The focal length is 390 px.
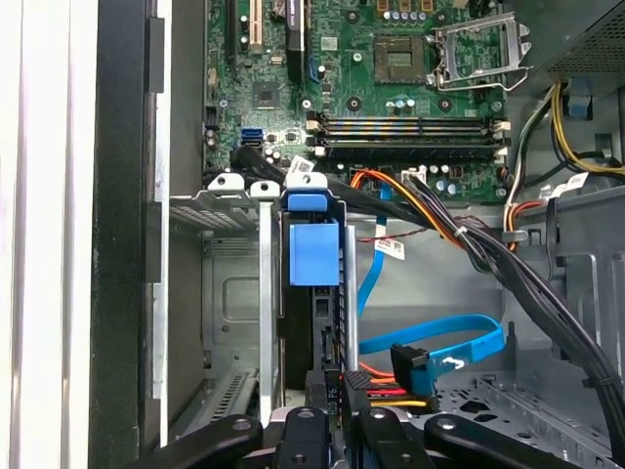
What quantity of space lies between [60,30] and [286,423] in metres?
0.38

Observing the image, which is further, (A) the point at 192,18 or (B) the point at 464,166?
(B) the point at 464,166

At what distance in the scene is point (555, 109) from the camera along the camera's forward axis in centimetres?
29.8

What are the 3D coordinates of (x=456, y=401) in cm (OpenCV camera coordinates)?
(10.7, 11.8, 28.1)

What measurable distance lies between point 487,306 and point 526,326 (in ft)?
0.20

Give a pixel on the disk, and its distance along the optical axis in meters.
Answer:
(312, 294), 0.168 meters

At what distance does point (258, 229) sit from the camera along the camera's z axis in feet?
1.03

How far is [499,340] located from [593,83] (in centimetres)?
27.0

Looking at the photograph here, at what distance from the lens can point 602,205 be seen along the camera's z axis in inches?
8.42

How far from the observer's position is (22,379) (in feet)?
1.01

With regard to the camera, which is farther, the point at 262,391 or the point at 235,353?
the point at 235,353

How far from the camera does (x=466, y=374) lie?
317 millimetres

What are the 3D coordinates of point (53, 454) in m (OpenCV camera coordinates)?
(-0.206, 0.171, 0.305)

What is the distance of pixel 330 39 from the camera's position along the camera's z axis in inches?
12.47

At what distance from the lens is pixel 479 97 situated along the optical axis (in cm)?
31.2

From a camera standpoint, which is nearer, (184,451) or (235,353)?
(184,451)

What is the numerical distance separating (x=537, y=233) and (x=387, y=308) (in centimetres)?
12.5

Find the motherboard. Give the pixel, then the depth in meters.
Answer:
(391, 88), 0.315 meters

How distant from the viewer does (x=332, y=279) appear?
0.536 ft
